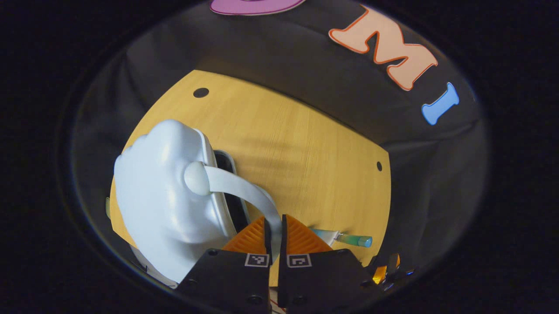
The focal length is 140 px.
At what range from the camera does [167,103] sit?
31.8cm

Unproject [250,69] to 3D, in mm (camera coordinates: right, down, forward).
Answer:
(-94, -337, 363)

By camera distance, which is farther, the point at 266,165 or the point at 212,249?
the point at 266,165

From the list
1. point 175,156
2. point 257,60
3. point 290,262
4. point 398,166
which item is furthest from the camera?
point 398,166

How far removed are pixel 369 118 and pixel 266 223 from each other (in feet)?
1.820

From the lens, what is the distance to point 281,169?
1.263 feet

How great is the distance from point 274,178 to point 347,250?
311 millimetres

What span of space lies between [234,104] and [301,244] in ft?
1.468

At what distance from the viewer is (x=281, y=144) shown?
0.410m

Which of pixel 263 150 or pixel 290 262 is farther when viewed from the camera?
pixel 263 150

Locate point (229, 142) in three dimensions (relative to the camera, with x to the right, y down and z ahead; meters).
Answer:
(-0.134, -0.051, 0.359)

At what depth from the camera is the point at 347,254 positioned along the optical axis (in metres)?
0.061

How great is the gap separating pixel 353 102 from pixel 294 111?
21.8cm

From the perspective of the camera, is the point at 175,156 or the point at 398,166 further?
the point at 398,166

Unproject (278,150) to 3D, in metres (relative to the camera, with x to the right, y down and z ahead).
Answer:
(-0.002, -0.028, 0.401)

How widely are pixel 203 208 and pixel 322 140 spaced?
1.454 feet

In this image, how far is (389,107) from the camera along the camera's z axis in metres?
0.350

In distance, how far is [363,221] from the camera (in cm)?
43.2

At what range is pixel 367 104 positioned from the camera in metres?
0.385

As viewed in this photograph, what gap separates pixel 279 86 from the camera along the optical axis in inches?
16.69

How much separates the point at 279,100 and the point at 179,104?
0.353 metres

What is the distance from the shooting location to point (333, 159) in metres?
0.463

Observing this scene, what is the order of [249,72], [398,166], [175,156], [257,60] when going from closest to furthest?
[175,156] → [257,60] → [249,72] → [398,166]
